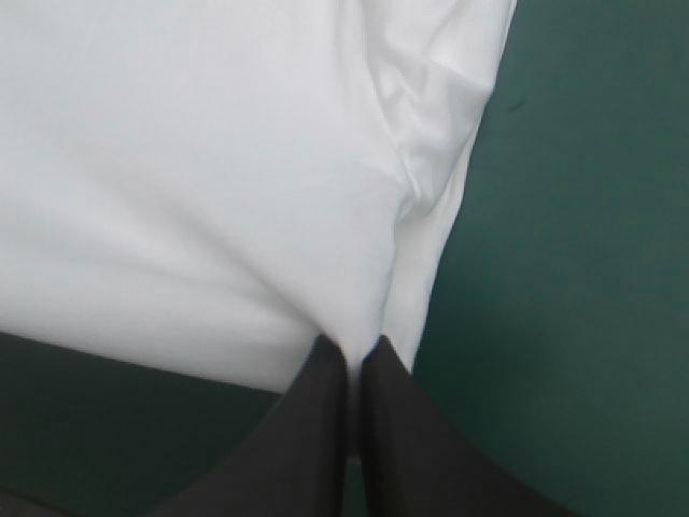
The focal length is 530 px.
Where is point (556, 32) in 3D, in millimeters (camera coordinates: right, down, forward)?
(82, -77, 206)

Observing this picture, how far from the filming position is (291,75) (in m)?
0.204

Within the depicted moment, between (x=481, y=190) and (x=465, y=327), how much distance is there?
54mm

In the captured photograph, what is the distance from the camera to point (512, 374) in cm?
20.3

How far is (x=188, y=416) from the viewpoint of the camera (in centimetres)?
22.2

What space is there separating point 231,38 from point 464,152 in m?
0.102

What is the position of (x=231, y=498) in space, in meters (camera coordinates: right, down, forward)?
(-0.013, 0.031, 0.062)

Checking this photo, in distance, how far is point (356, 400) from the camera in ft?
0.359

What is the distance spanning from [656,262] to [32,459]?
268 mm

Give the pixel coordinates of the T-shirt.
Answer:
[215,172]

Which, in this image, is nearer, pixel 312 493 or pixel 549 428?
pixel 312 493

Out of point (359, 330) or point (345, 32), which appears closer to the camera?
point (359, 330)

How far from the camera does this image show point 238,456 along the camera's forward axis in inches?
2.88

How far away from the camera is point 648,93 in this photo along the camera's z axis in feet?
0.657

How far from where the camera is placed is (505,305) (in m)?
0.205

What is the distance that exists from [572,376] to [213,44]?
188 millimetres

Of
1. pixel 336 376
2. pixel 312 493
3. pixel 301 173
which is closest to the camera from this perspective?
pixel 312 493

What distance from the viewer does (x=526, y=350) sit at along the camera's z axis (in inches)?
7.98
